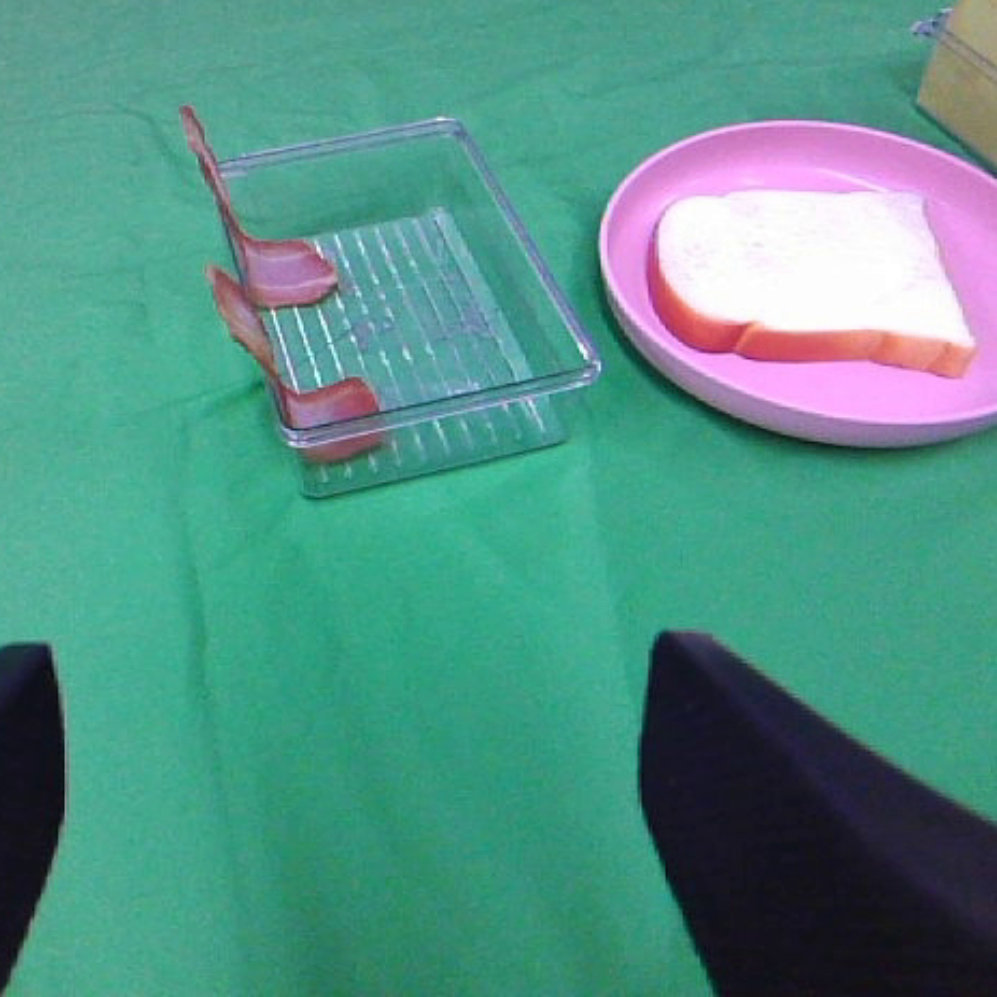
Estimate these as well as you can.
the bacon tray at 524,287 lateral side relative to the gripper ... Right
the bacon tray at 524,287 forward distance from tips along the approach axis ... 38cm
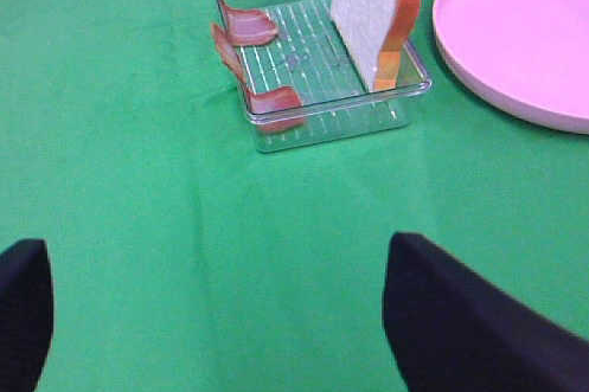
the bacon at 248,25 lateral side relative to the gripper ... Right
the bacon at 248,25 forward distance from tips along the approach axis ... 43cm
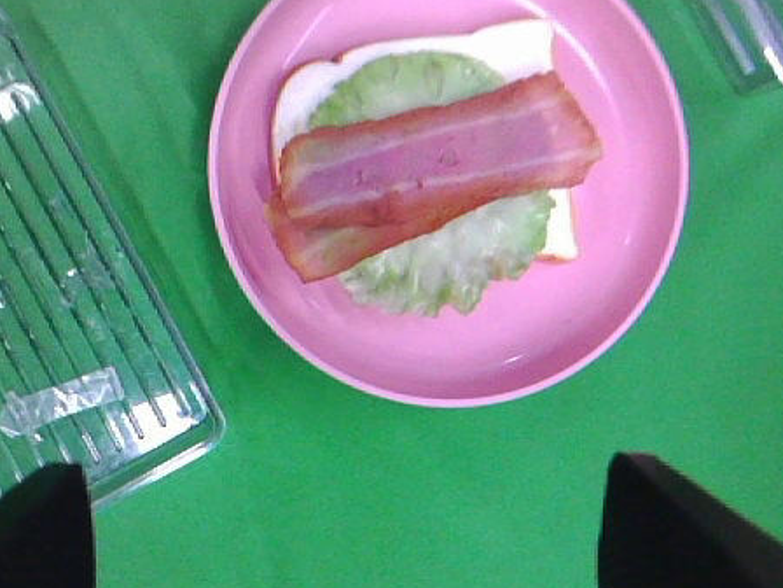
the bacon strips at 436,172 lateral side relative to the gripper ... Right
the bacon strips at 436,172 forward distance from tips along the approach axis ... 26cm
